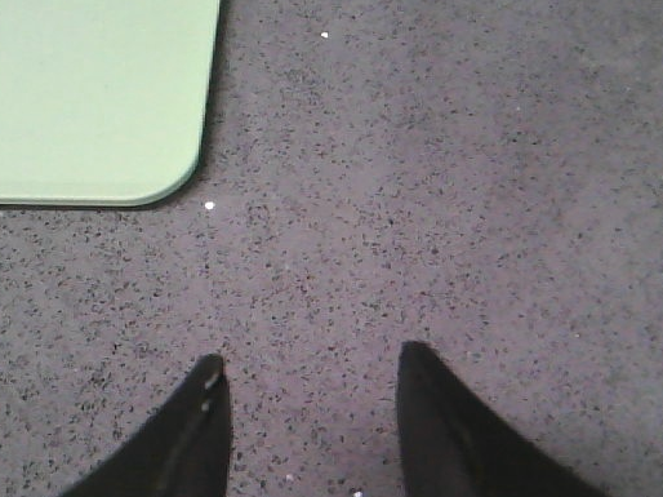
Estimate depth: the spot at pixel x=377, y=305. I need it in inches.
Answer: 11.9 in
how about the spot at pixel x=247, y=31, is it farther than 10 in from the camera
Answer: yes
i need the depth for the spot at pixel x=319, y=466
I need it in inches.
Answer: 10.4 in
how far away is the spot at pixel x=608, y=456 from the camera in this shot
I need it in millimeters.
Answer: 270 mm
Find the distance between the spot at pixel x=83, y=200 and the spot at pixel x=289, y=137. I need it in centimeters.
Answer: 11.5 cm
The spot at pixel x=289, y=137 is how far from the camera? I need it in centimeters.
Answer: 35.3 cm
